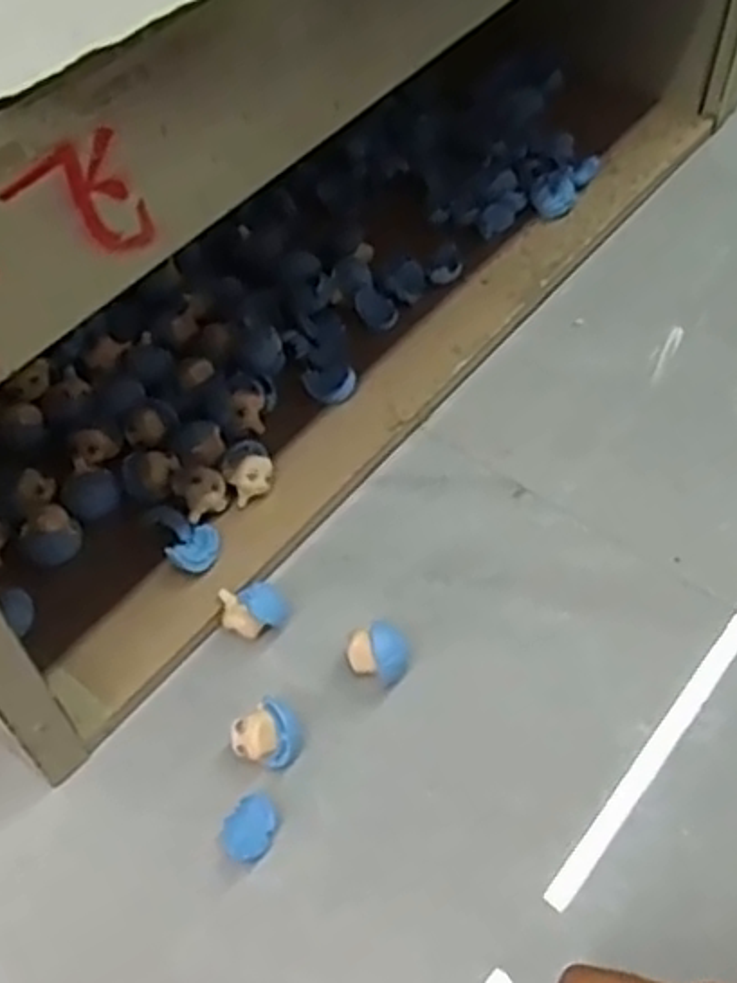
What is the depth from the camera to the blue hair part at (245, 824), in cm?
41.6
